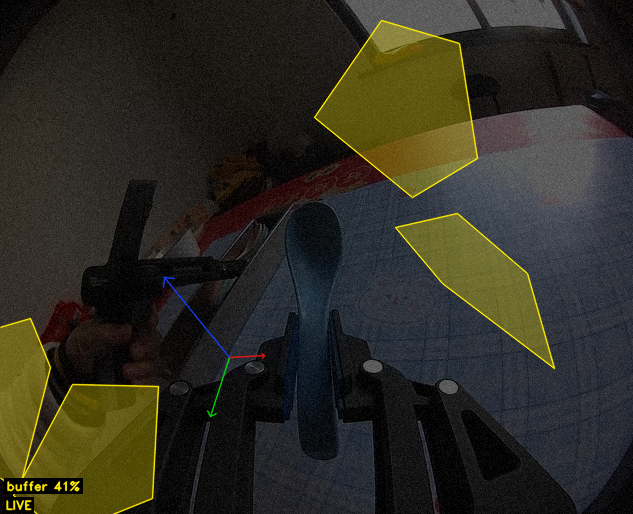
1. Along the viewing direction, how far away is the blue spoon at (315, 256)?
14.2 centimeters
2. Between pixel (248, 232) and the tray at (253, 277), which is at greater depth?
pixel (248, 232)
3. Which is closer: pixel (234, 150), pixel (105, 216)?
pixel (105, 216)
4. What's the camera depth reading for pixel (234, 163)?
104.6 centimeters
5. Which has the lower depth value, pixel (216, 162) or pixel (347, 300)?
pixel (347, 300)
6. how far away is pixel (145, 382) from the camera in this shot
16.3 centimeters
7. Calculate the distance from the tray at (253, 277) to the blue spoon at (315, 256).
15.0 centimeters
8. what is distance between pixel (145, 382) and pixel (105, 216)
85.6 centimeters
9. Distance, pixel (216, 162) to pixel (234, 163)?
17.0 centimeters
